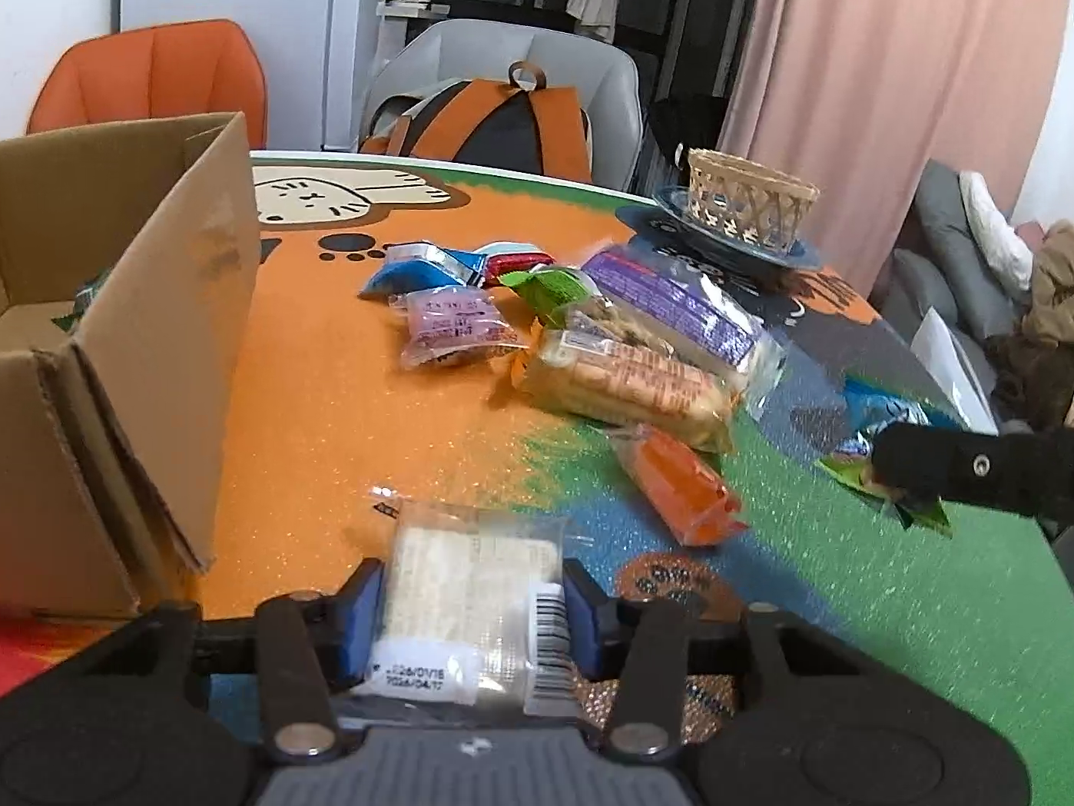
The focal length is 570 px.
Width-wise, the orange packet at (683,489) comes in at 25 millimetres.
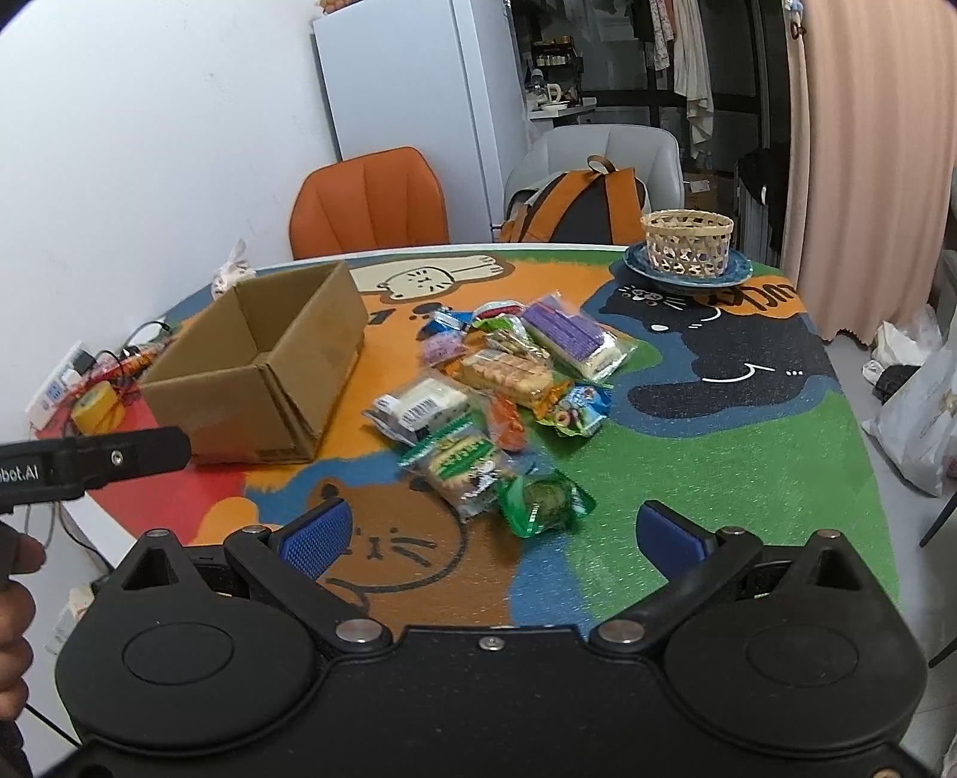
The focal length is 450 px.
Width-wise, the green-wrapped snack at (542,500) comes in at 34 millimetres.
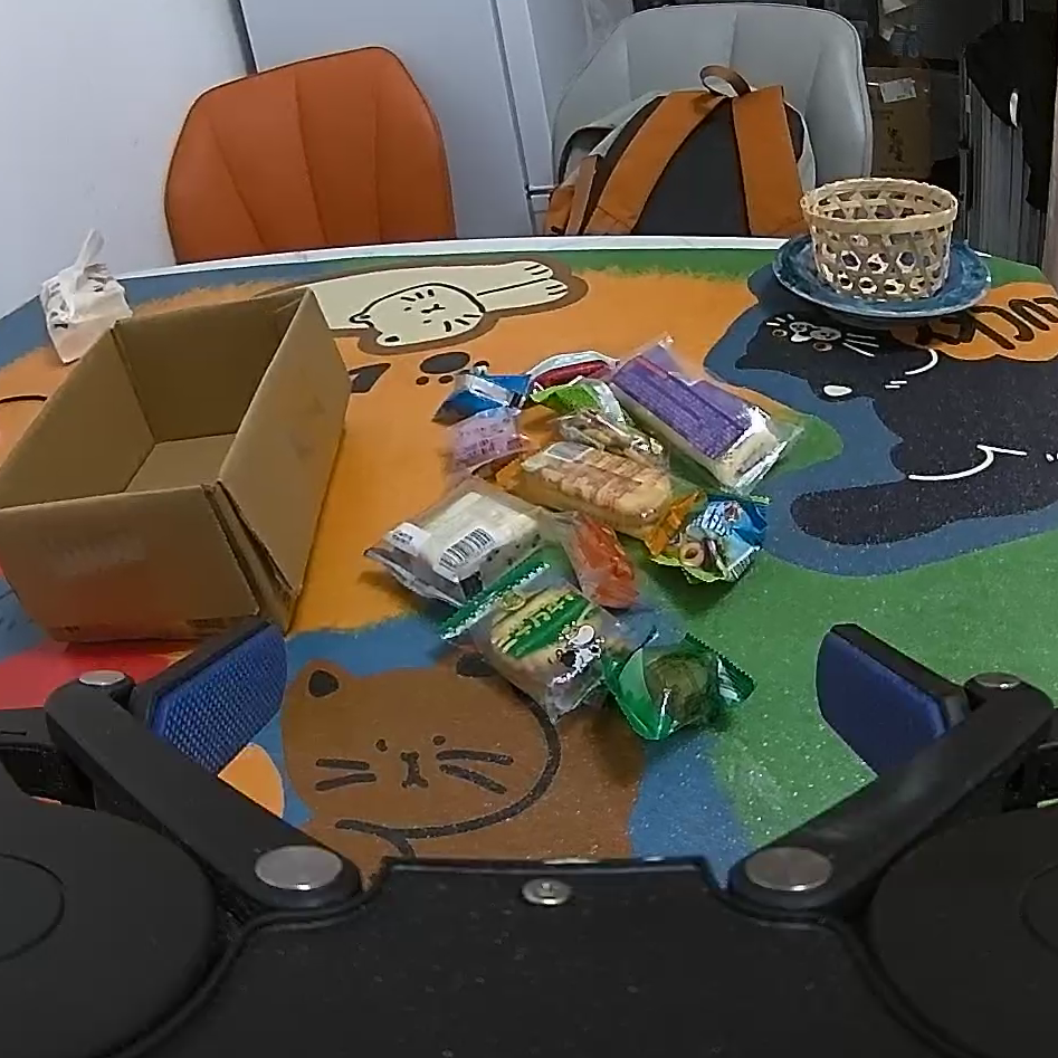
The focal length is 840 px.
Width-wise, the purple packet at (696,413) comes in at 43 millimetres.
